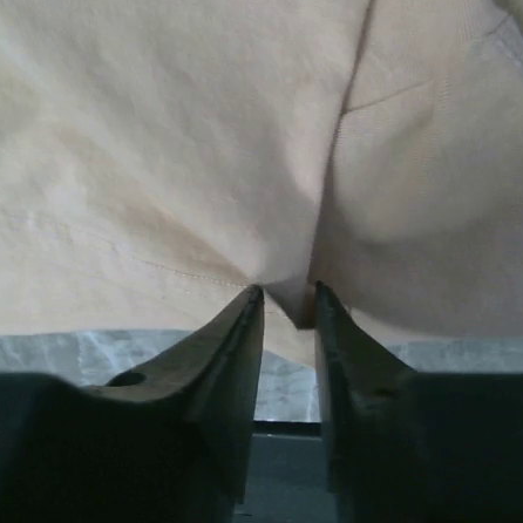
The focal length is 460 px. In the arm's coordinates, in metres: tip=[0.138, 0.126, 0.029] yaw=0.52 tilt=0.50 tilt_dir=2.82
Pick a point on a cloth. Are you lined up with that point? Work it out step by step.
Cloth: pixel (156, 114)
Spot straight below the gripper: (297, 283)
Gap right in the picture ≈ -0.046 m
Gap up in the picture ≈ 0.054 m
Picture right, in the arm's axes = (cos(yaw), sin(yaw)) = (cos(0.52), sin(0.52)) = (0.868, 0.497)
Picture up, in the arm's axes = (-sin(yaw), cos(yaw)) = (-0.497, 0.868)
Move = gap right * picture right + gap up * picture up = -0.046 * (0.868, 0.497) + 0.054 * (-0.497, 0.868) = (-0.067, 0.024) m
New position = tip + move = (0.138, 0.126) + (-0.067, 0.024) = (0.071, 0.150) m
Length of the move = sqrt((-0.067)^2 + 0.024^2) = 0.071 m
Lined up (within 0.02 m)? 0.071 >= 0.02, so no
